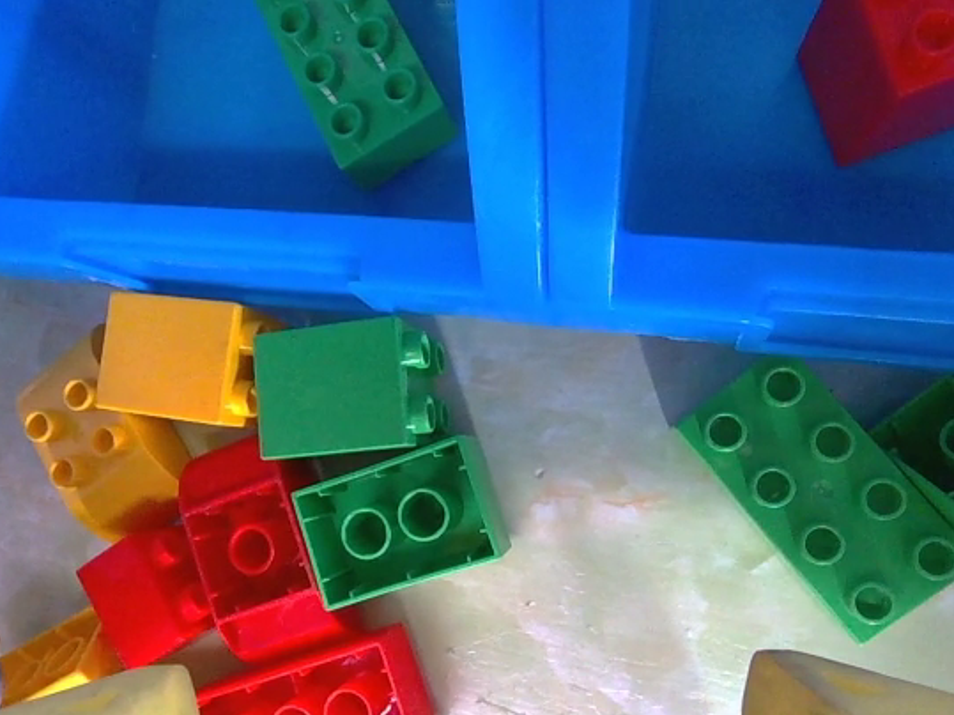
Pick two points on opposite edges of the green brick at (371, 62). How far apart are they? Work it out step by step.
Actual size: about 3.1 cm
Edges: (304, 96), (409, 44)
Size in the image = sqrt((409 - 304)^2 + (96 - 44)^2) = 117 px
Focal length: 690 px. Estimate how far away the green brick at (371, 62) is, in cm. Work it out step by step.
Distance from the camera = focal length * actual size / size in the image = 690 * 3.1 / 117 = 18.3 cm
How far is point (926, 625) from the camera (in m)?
0.166
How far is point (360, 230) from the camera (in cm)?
14.2
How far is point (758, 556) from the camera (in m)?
0.175
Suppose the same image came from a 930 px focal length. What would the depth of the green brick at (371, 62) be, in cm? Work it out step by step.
Distance from the camera = focal length * actual size / size in the image = 930 * 3.1 / 117 = 24.6 cm
